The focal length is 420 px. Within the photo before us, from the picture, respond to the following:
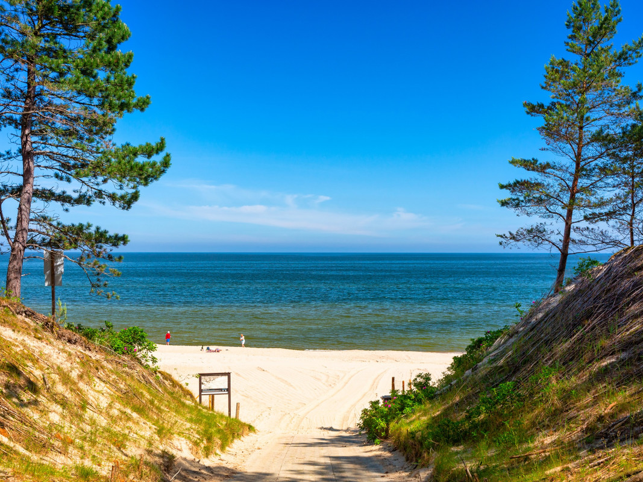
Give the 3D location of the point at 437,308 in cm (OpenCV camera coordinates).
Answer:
(1534, 899, 5492)

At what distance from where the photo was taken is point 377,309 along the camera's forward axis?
54.8m

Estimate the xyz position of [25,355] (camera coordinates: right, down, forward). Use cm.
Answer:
(-580, 224, 835)

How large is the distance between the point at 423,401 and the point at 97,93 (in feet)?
44.1

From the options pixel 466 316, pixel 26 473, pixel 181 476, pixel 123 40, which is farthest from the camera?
pixel 466 316

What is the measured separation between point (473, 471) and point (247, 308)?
51.6 metres

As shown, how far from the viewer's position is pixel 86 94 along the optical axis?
1295 centimetres

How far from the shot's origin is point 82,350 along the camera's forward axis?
10.3 meters

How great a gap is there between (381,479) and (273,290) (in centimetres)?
7195

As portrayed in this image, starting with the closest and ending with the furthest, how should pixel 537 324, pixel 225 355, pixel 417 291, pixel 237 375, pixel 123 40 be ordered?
pixel 537 324 → pixel 123 40 → pixel 237 375 → pixel 225 355 → pixel 417 291

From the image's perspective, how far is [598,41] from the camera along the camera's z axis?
17.8 meters

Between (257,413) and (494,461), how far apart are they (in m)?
14.5

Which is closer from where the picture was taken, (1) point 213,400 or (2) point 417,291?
(1) point 213,400

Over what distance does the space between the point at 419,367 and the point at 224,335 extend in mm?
19163

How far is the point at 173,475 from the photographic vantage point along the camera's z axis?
7.96 meters

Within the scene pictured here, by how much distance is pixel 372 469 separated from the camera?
9268 millimetres

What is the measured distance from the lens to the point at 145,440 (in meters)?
8.47

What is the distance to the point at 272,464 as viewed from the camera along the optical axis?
9.89 meters

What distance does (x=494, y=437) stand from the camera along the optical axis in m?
7.31

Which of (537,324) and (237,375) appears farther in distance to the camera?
(237,375)

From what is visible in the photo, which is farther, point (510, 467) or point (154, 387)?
point (154, 387)

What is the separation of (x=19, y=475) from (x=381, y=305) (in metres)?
55.2

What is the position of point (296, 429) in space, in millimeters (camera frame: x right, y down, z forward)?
(-967, 7448, 16484)
